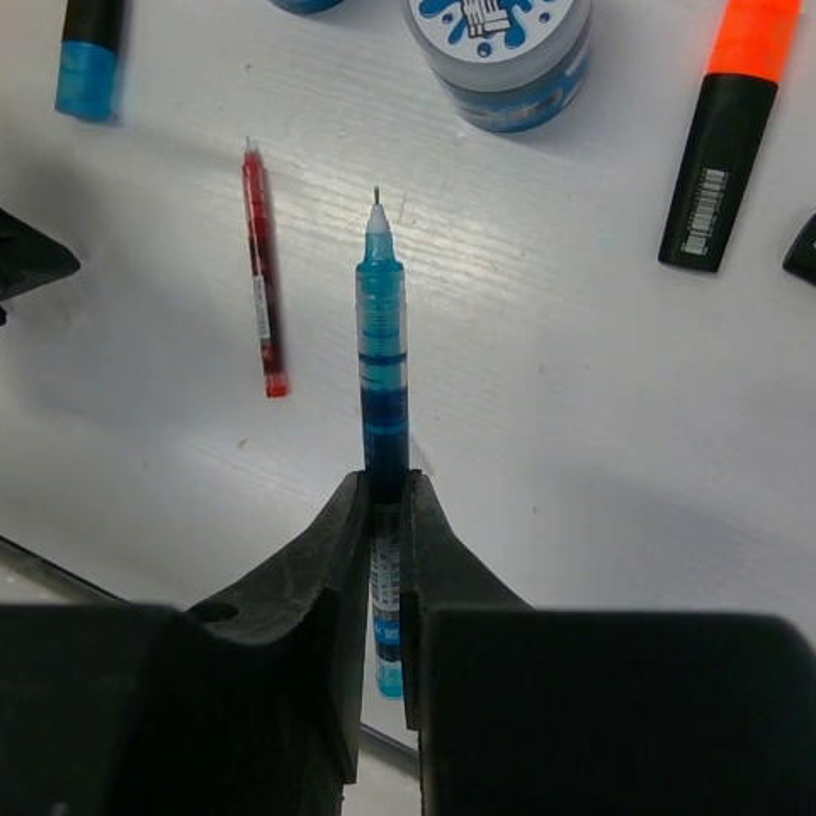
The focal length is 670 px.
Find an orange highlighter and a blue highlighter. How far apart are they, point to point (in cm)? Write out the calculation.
Orange highlighter: pixel (752, 50), depth ≈ 24.9 cm
Blue highlighter: pixel (87, 51), depth ≈ 31.5 cm
Gap across the image ≈ 28.6 cm
Depth gap = 31.5 − 24.9 = 6.6 cm
Distance = √(gap across the image² + depth gap²) = √(28.6² + 6.6²) = 29.4 cm
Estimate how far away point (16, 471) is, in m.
0.367
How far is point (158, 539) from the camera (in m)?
0.349
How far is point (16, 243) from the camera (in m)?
0.292
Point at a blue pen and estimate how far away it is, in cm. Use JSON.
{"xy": [383, 301], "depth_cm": 12.3}
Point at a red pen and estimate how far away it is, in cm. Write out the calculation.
Location: (254, 177)
Edges: (251, 143), (277, 396)
Apparent size = √((277 − 251)² + (396 − 143)²) = 254 px
Physical size ≈ 12.1 cm
Depth = focal length × physical size / apparent size = 670 × 12.1 / 254 = 31.9 cm
